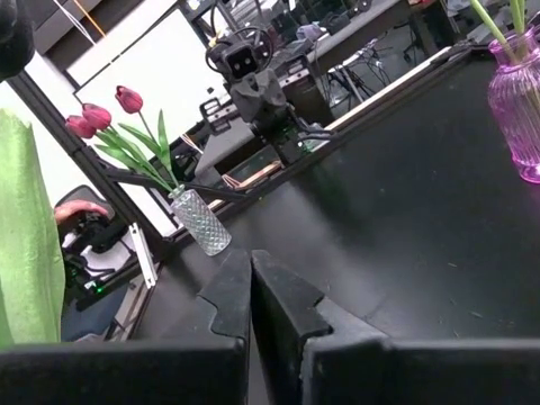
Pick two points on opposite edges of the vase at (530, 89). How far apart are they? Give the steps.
Physical size ≈ 12.9 cm
Opposite edges: (530, 29), (530, 181)
Apparent size = 181 - 29 = 152 px
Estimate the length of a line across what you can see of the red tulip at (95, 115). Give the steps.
Physical size ≈ 4.4 cm
Opposite edges: (83, 107), (109, 125)
Apparent size = √((109 - 83)² + (125 - 107)²) = 32 px
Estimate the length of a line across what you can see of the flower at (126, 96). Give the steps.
Physical size ≈ 4.7 cm
Opposite edges: (117, 87), (140, 110)
Apparent size = √((140 - 117)² + (110 - 87)²) = 33 px
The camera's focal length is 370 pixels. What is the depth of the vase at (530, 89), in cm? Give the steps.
Distance = focal length × physical size / apparent size = 370 × 12.9 / 152 = 31.4 cm
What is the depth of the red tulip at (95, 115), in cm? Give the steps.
Distance = focal length × physical size / apparent size = 370 × 4.4 / 32 = 50.9 cm
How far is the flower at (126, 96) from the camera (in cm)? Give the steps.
Distance = focal length × physical size / apparent size = 370 × 4.7 / 33 = 52.7 cm
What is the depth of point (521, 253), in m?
0.278
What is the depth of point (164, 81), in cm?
329.8
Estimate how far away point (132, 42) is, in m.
3.437
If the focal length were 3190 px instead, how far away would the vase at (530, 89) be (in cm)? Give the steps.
Distance = focal length × physical size / apparent size = 3190 × 12.9 / 152 = 270.7 cm
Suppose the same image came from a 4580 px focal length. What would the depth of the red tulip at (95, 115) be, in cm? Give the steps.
Distance = focal length × physical size / apparent size = 4580 × 4.4 / 32 = 629.8 cm
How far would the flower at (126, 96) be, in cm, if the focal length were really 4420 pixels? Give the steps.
Distance = focal length × physical size / apparent size = 4420 × 4.7 / 33 = 629.5 cm
